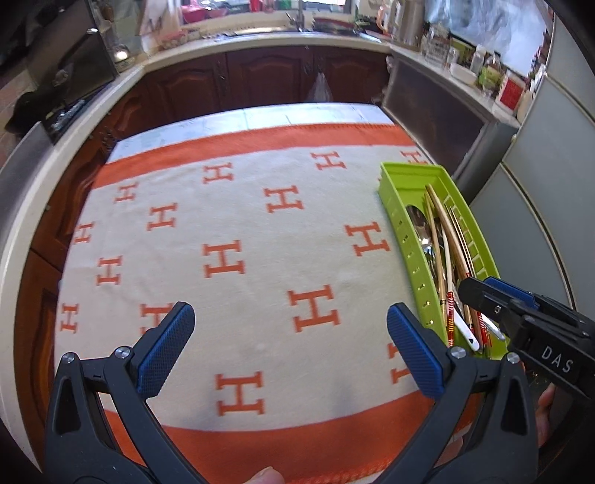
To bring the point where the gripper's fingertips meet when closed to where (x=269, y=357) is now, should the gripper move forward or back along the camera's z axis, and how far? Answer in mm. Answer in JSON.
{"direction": "forward", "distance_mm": 68}

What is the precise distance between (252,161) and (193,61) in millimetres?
720

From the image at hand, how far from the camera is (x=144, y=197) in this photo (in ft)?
1.014

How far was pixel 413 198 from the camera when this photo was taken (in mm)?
311

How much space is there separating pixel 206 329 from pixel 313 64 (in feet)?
3.317

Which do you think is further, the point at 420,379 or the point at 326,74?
the point at 326,74

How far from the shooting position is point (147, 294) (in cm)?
22.7

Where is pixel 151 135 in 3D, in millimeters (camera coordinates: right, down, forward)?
(-324, -228, 422)

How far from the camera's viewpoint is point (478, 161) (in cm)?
51.3

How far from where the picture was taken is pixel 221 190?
0.313m

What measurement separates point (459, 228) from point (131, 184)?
0.532 meters

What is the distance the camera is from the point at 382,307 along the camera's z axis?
0.739 ft

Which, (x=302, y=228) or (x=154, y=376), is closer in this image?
(x=154, y=376)

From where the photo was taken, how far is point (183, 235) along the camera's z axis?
0.272 meters

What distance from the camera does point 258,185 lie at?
31.8cm

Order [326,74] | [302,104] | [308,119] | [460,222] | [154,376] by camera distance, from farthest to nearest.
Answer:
1. [326,74]
2. [302,104]
3. [308,119]
4. [460,222]
5. [154,376]

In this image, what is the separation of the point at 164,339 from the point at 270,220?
0.715 feet

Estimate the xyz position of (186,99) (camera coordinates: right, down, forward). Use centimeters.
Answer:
(-44.8, -57.7, 78.3)

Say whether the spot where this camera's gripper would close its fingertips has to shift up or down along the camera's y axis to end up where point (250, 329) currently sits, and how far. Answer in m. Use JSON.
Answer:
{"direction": "down", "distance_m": 0.061}

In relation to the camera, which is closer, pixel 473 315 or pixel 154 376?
pixel 154 376

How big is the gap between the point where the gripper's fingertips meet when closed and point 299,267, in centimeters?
12.1

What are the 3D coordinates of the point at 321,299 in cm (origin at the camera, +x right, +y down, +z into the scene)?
(3.2, 6.8, 23.2)

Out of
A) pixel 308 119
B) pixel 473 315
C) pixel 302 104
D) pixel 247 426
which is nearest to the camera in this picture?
pixel 247 426

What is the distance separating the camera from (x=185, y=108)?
0.816m

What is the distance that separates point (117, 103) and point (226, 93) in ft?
1.554

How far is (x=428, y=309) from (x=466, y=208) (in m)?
0.159

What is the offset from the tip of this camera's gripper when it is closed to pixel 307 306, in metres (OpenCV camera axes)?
(0.017, 0.040, 0.097)
